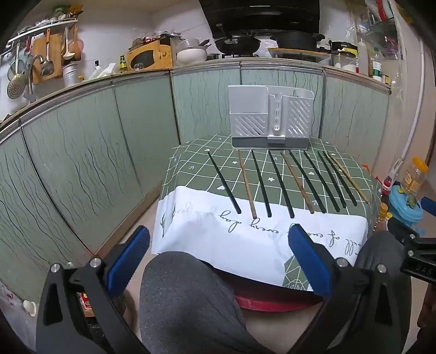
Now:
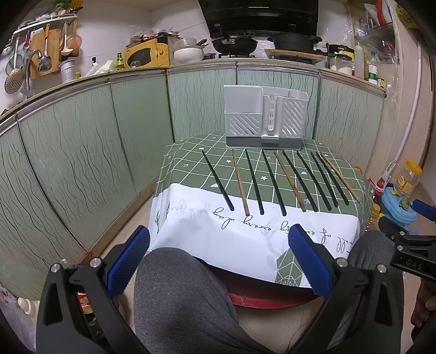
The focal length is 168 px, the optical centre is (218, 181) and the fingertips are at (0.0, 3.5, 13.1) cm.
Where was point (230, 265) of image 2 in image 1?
[237, 269]
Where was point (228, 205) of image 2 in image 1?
[235, 208]
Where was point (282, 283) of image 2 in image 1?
[290, 287]
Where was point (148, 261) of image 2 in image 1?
[153, 265]
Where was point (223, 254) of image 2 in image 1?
[230, 258]
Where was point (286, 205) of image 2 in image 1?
[294, 207]
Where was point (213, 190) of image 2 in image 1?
[220, 193]
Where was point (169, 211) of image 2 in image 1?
[174, 214]
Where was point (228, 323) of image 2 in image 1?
[234, 328]
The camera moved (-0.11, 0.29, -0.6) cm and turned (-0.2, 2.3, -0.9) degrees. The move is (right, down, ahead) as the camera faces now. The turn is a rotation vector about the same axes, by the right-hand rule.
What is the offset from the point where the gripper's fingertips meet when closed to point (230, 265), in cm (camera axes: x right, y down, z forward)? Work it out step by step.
Match in image 1: (237, 269)
Lens distortion: too large to triangulate
Depth by eye ≈ 23.9 cm
Right of the camera ≈ 1.8 cm
Down from the camera ≈ 13.2 cm
From the fingertips = (right, down, depth) − fingertips = (1.8, 13.2, 23.9) − (0.0, 3.5, 13.1) = (1.8, 9.7, 10.8) cm
Between the fingers? no
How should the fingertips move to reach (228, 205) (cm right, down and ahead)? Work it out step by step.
Match in image 1: (235, 208)
Lens distortion: small
Corrected for the turn = (235, 208) rotated by (0.2, -2.3, 0.9) degrees = (228, 208)
Parallax in y = 208 − 205 = 3 px, too small to triangulate
Depth by eye ≈ 29.5 cm
Right of the camera = (x − centre x) × depth ÷ focal length = (228 − 218) × 29.5 ÷ 168 = 1.8 cm
Down from the camera = (y − centre y) × depth ÷ focal length = (205 − 181) × 29.5 ÷ 168 = 4.2 cm
From the fingertips = (right, down, depth) − fingertips = (1.8, 4.2, 29.5) − (0.0, 3.5, 13.1) = (1.8, 0.7, 16.4) cm
Between the fingers? no
